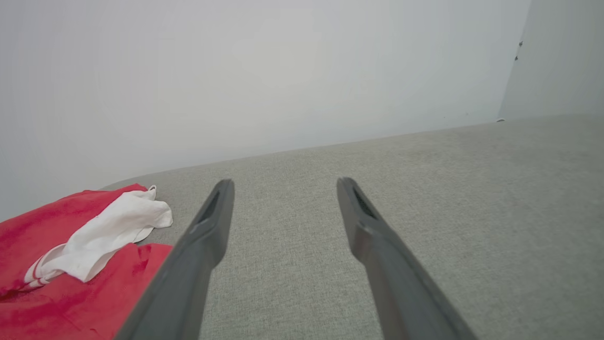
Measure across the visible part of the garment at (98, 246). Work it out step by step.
Real size ≈ 4.5 cm
Edges: (84, 225), (108, 260)
Size in the image = √((108 − 84)² + (260 − 225)²) = 42 px
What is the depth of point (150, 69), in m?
0.510
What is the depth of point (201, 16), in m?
0.486
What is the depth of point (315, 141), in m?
0.632
